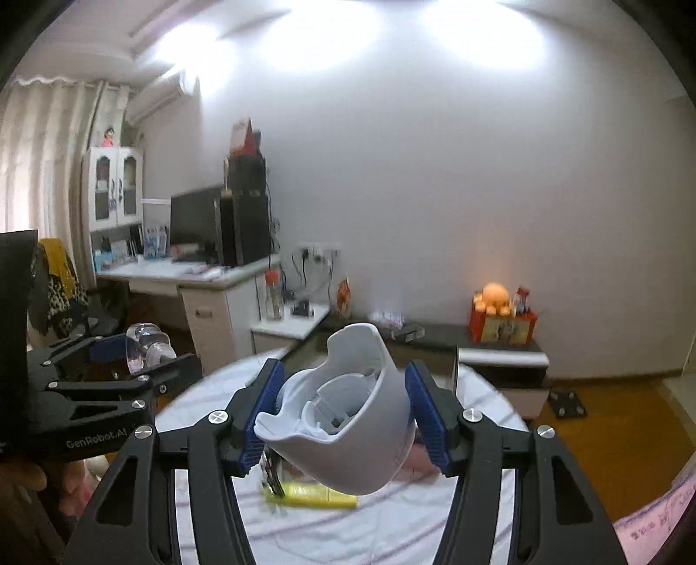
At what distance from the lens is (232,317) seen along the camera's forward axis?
1.124m

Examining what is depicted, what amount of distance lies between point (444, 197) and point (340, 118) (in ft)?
2.246

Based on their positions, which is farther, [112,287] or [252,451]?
[112,287]

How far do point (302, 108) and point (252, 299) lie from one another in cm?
109.4

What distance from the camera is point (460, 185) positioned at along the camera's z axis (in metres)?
1.151

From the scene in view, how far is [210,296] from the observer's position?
1.082 m

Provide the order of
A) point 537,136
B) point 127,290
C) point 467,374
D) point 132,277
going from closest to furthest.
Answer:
point 467,374
point 537,136
point 132,277
point 127,290

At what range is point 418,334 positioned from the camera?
1269 millimetres

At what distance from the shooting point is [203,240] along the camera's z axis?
4.740ft

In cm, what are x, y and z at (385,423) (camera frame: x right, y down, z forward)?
(1.5, 4.3, 8.4)

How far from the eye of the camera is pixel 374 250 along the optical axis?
1373 mm

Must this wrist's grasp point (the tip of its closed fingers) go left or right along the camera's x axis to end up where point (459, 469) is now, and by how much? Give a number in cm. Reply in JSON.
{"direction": "right", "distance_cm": 3.4}

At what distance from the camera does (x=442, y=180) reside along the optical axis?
1168mm

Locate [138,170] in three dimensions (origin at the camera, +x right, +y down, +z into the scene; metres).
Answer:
(-1.766, -1.102, 1.610)

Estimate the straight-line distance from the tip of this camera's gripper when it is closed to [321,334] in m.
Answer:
0.402

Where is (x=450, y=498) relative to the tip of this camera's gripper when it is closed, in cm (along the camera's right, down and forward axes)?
(11.6, 18.2, 8.4)

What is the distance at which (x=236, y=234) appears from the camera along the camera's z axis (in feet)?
3.918

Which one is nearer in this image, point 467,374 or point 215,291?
point 467,374

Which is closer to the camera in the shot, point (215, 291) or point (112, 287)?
point (215, 291)

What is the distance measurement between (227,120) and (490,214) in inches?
65.79

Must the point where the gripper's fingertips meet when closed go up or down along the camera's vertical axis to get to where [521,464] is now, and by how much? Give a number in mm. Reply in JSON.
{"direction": "down", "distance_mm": 17}

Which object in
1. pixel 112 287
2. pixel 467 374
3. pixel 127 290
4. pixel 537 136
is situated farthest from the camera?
pixel 127 290

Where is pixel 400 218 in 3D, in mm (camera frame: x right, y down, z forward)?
(290, -396, 1285)

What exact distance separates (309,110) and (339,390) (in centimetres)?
155.3

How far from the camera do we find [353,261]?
1424 millimetres

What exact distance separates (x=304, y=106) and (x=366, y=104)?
0.355m

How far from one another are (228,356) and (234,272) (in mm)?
396
